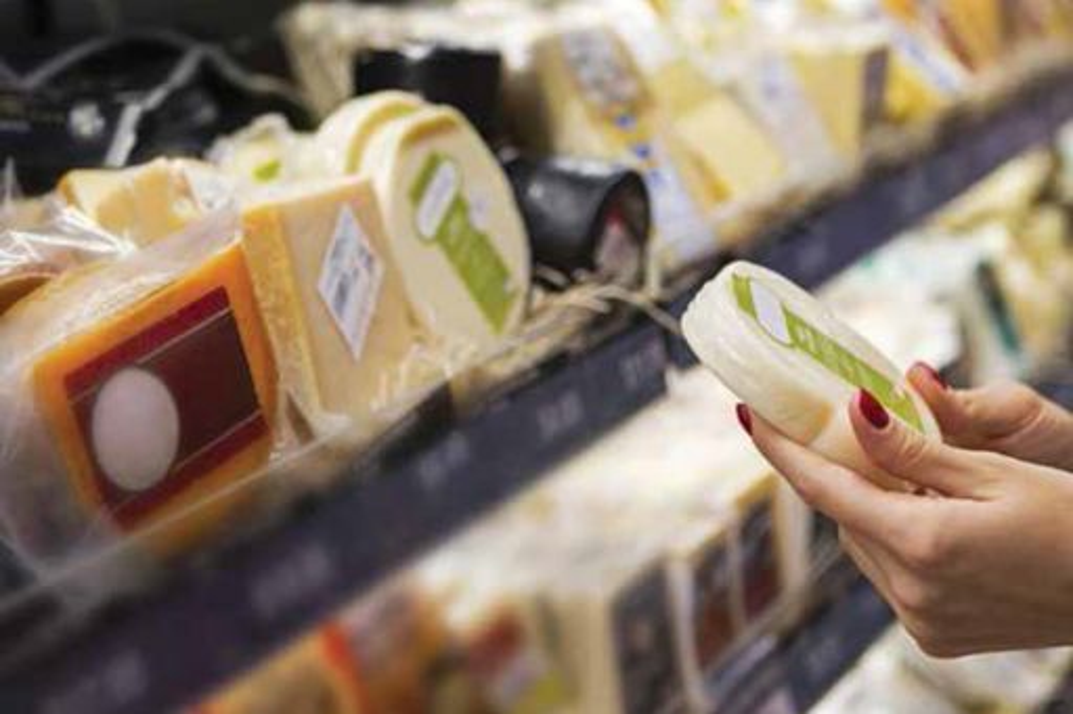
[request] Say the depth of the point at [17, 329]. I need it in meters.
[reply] 0.840
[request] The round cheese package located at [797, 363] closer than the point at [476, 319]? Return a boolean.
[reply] True
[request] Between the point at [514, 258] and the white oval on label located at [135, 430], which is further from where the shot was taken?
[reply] point at [514, 258]
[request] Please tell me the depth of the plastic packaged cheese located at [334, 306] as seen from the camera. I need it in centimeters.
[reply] 96.2
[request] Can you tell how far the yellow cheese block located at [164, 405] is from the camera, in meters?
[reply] 0.852
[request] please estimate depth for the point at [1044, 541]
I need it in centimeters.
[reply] 92.9
